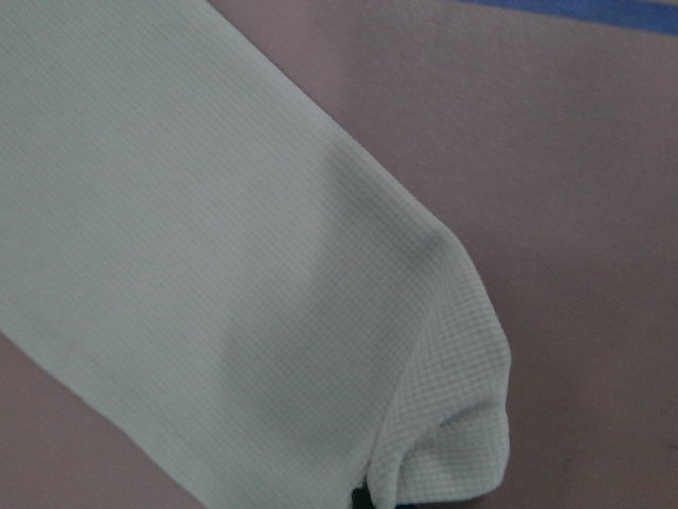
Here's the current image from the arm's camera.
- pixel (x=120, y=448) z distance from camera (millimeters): 178
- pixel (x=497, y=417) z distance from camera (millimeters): 152
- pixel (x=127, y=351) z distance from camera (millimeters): 178
